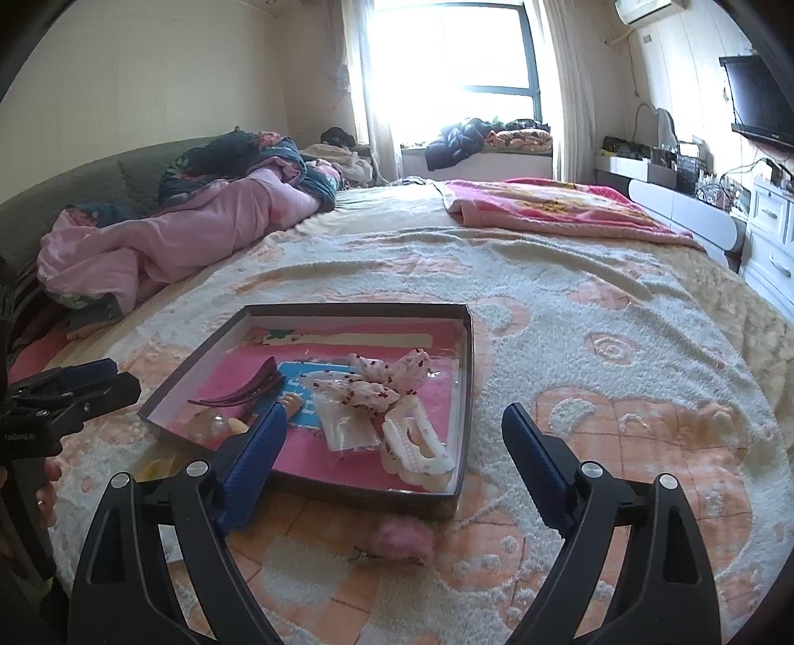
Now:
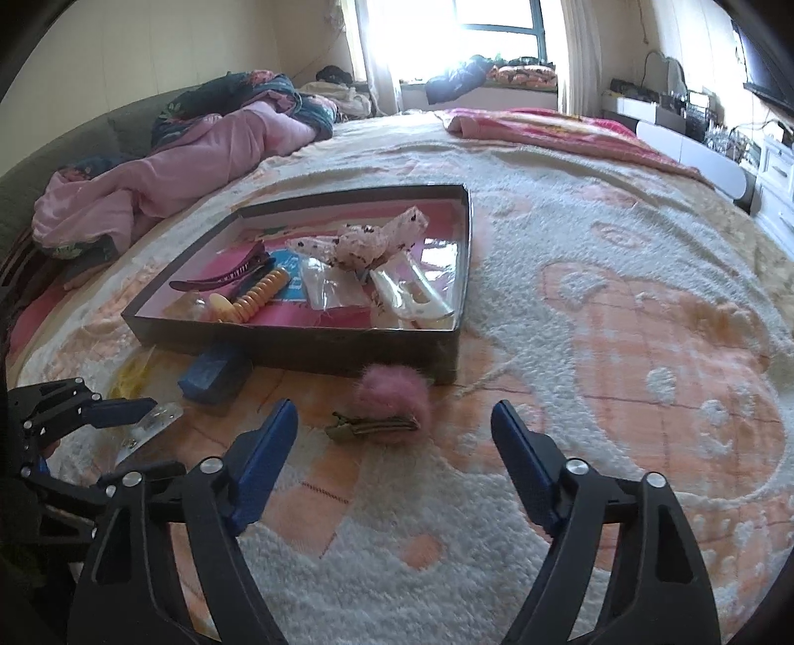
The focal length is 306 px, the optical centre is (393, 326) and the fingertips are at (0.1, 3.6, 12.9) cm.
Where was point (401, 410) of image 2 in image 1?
[411, 555]
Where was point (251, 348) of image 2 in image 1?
[273, 482]
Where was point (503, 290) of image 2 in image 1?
[499, 425]
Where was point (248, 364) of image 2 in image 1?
[271, 492]
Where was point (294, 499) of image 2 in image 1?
[326, 611]
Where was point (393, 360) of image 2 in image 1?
[404, 512]
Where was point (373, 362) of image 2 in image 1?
[388, 512]
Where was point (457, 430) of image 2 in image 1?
[454, 559]
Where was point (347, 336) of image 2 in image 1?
[364, 493]
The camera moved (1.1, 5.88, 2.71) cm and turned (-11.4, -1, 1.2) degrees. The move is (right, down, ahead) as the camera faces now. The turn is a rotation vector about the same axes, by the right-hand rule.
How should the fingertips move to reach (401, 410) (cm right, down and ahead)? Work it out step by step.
In image 1: (411, 555)
Lens distortion: too large to triangulate
Estimated depth ≈ 12.4 cm
Right of the camera = (x − centre x) × depth ÷ focal length = (401 − 393) × 12.4 ÷ 306 = 0.3 cm
Down from the camera = (y − centre y) × depth ÷ focal length = (410 − 326) × 12.4 ÷ 306 = 3.4 cm
Offset = (right, down, depth) − fingertips = (0.3, 3.4, 12.4) − (0.1, 3.6, 12.9) = (0.2, -0.2, -0.5) cm
If I closed now, would that point be between the fingertips? yes
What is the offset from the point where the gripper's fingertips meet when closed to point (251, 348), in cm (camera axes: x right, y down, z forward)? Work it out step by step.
In image 1: (273, 482)
Lens distortion: too large to triangulate
Estimated depth ≈ 17.1 cm
Right of the camera ≈ -8.7 cm
Down from the camera ≈ 1.3 cm
Offset = (right, down, depth) − fingertips = (-8.7, 1.3, 17.1) − (0.1, 3.6, 12.9) = (-8.8, -2.3, 4.2) cm
If I closed now, would that point be between the fingertips? no
